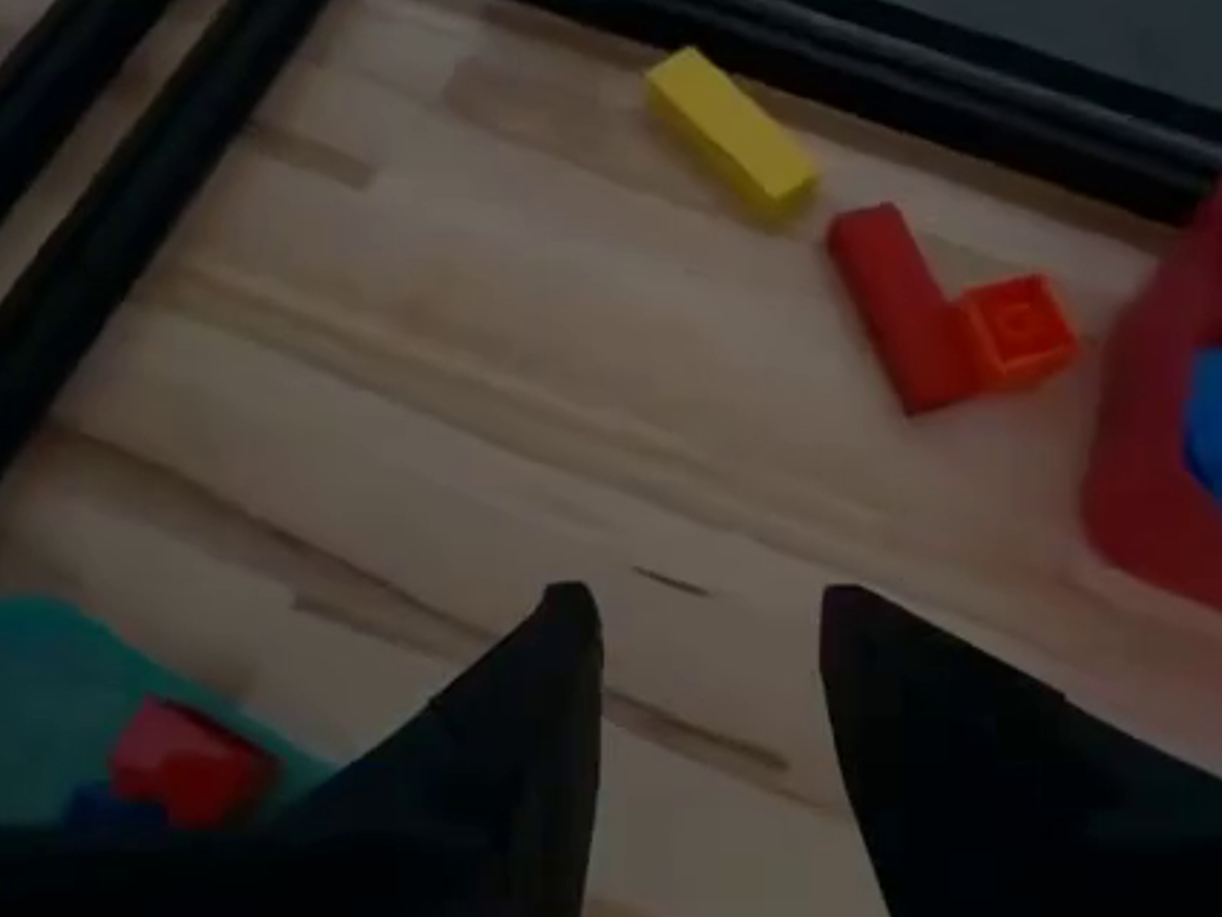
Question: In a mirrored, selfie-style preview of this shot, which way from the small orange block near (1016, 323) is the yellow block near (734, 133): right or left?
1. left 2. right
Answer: 2. right

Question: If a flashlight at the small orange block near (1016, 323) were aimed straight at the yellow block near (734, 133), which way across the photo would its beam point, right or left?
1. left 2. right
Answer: 1. left

